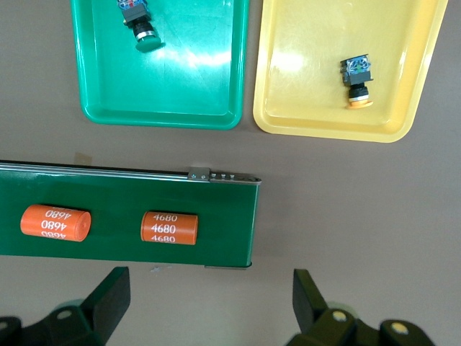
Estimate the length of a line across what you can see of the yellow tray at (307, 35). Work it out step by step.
Real size ≈ 26.4 cm
Opposite edges: (259, 58), (427, 72)
Size in the image = √((427 - 259)² + (72 - 58)²) = 169 px
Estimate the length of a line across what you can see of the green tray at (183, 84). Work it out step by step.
Real size ≈ 25.1 cm
Opposite edges: (77, 64), (243, 64)
Size in the image = 243 - 77 = 166 px
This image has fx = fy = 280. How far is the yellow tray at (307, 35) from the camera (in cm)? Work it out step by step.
Depth = focal length · real size / size in the image = 280 · 26.4 / 169 = 43.7 cm
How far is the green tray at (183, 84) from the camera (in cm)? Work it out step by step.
Depth = focal length · real size / size in the image = 280 · 25.1 / 166 = 42.3 cm
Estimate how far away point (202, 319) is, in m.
0.599
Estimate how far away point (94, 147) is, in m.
0.479
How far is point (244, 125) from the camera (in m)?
0.474
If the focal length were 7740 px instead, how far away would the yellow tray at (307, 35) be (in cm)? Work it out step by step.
Depth = focal length · real size / size in the image = 7740 · 26.4 / 169 = 1209.1 cm
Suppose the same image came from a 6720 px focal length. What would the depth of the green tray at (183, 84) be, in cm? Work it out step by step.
Depth = focal length · real size / size in the image = 6720 · 25.1 / 166 = 1016.1 cm
